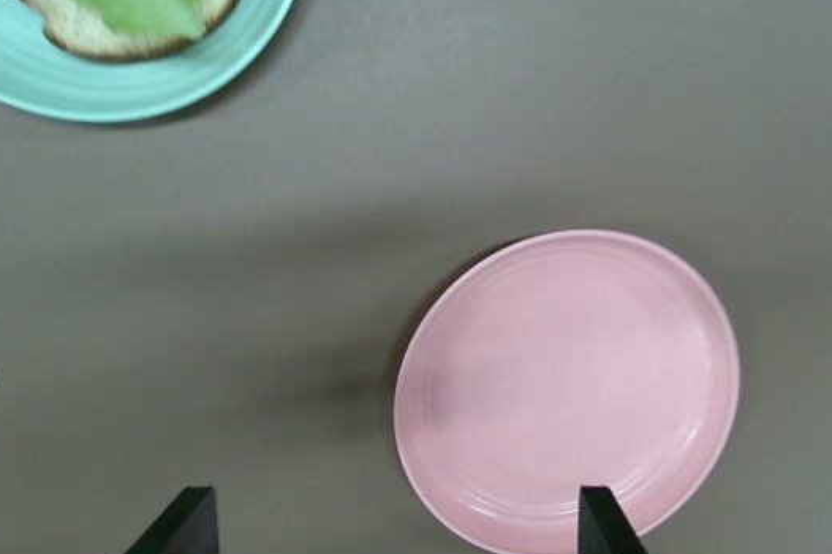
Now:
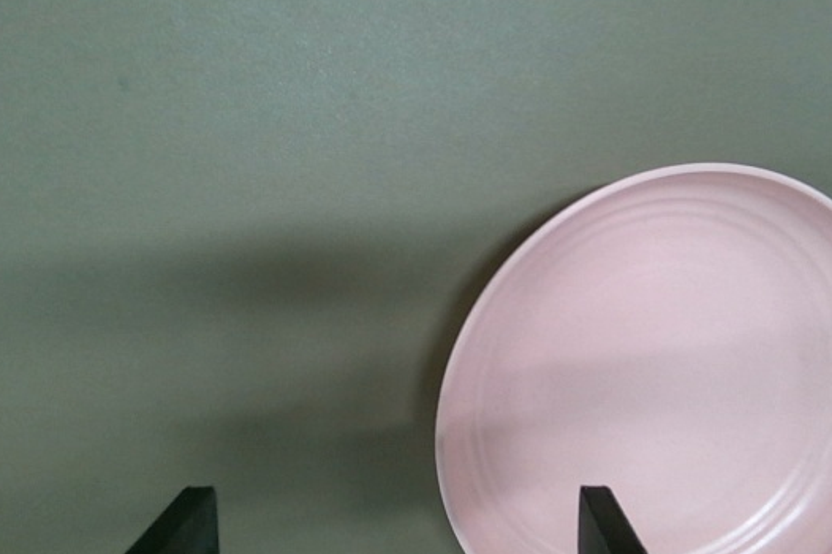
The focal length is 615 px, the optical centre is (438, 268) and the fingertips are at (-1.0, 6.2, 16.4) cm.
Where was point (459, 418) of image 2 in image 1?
[415, 373]
